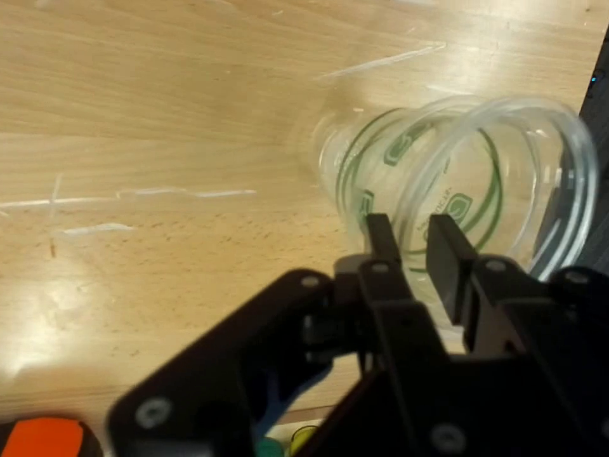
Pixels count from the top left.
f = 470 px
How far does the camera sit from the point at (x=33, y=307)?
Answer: Roughly 300 mm.
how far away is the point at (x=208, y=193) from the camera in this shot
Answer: Roughly 291 mm.
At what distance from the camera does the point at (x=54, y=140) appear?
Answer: Roughly 266 mm.
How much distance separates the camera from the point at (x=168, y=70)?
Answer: Roughly 262 mm.
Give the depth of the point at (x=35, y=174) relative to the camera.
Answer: Roughly 271 mm.
